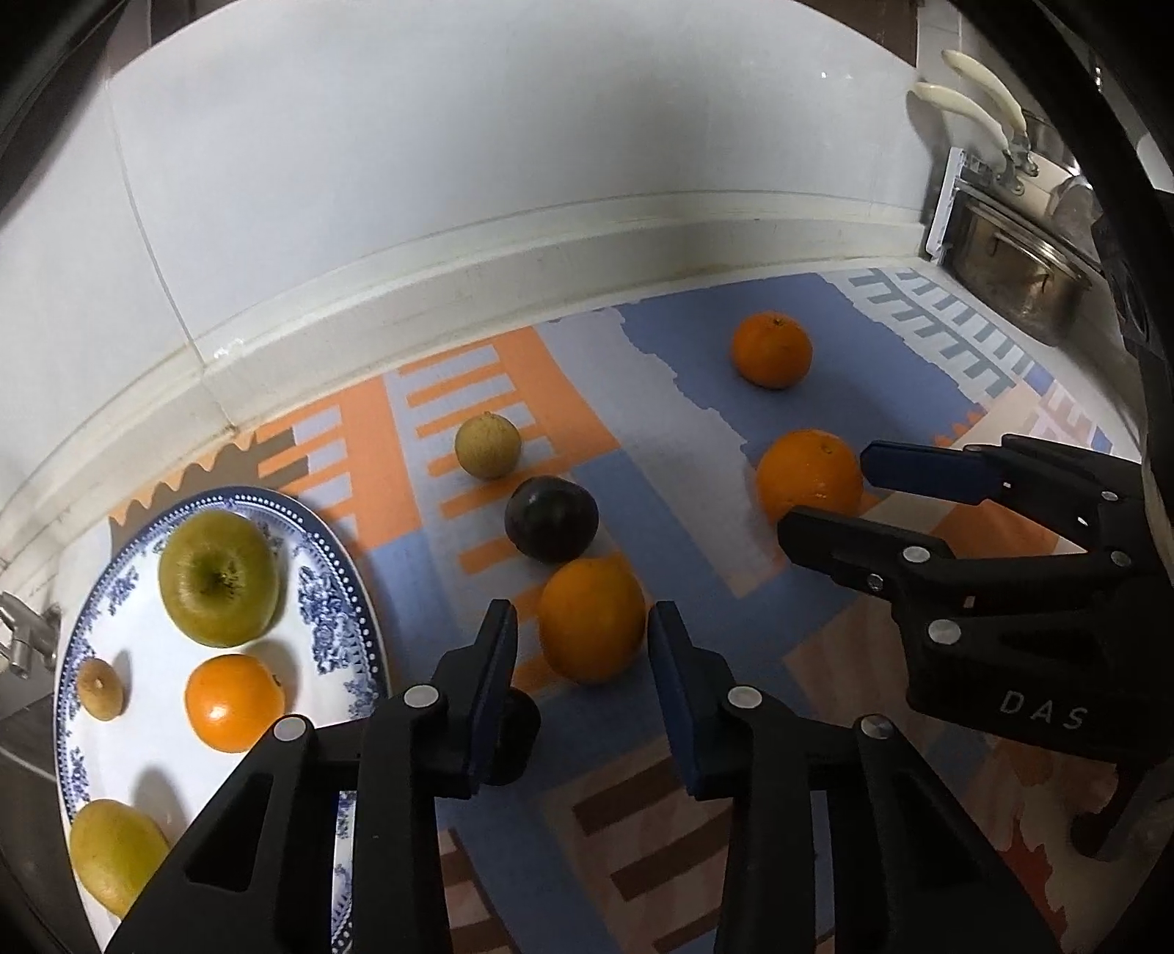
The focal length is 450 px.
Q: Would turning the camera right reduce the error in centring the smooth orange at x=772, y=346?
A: yes
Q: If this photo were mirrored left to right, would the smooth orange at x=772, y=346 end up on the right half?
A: no
